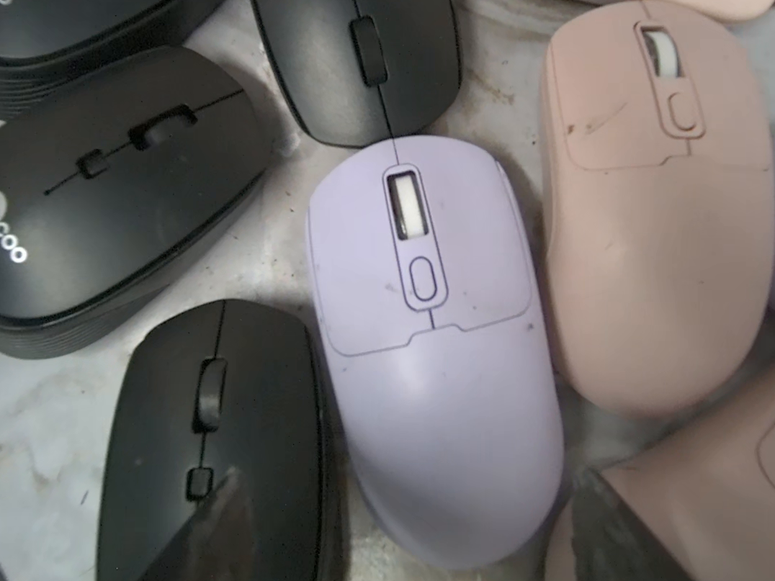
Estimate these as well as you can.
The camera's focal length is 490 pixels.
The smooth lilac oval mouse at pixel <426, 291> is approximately 5.3 cm in width.
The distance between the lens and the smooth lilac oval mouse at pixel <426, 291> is 11.6 cm.
